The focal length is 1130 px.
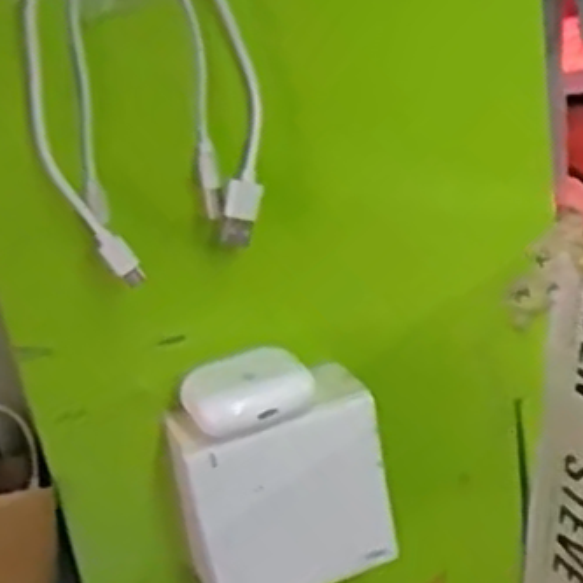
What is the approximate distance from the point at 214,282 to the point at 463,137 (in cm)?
13.5

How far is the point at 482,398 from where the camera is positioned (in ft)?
1.87

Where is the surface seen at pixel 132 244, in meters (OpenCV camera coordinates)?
(-0.065, -0.019, 0.465)

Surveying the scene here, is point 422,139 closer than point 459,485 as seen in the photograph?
Yes

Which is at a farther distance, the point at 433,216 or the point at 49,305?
the point at 433,216

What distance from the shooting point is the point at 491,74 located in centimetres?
51.6

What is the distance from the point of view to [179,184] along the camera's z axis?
18.38 inches

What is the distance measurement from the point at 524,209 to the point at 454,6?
10.7 cm

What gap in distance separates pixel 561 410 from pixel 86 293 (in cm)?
24.5

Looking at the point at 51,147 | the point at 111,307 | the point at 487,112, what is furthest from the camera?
the point at 487,112

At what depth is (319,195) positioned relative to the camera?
0.51 meters

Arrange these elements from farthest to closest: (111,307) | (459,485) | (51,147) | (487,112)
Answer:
(459,485)
(487,112)
(111,307)
(51,147)

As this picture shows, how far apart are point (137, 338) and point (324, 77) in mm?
138

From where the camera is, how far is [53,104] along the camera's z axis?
42.4 centimetres

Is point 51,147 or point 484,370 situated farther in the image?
point 484,370

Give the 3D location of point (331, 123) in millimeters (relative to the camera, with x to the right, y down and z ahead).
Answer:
(18, -74, 498)

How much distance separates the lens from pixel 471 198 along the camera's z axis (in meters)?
0.54

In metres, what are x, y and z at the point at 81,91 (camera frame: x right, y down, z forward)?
(-0.079, -0.075, 0.431)

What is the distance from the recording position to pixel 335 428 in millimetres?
481

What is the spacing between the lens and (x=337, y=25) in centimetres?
48.5

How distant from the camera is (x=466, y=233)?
21.34 inches

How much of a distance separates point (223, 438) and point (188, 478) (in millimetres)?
22

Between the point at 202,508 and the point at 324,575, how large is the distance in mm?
71
